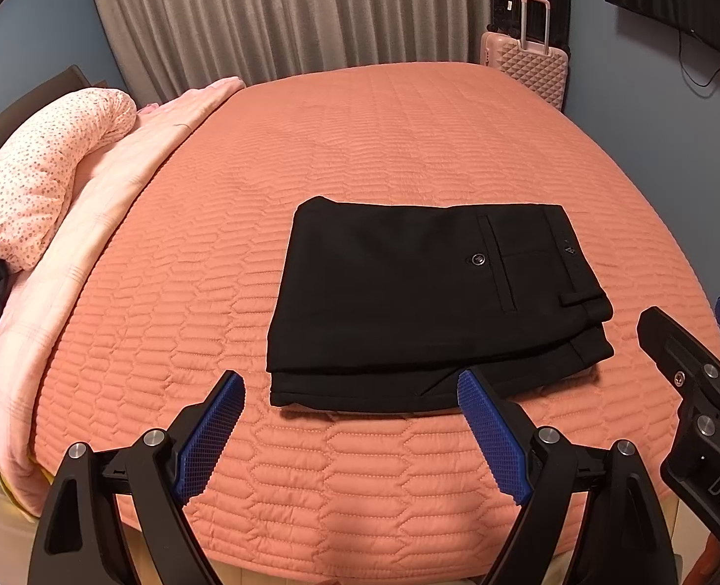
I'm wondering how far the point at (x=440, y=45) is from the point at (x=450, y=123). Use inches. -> 44.9 inches
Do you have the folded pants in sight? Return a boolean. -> true
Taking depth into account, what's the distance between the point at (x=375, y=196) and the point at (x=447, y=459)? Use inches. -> 16.7 inches
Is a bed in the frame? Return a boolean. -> true
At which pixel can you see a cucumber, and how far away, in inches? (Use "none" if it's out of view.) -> none
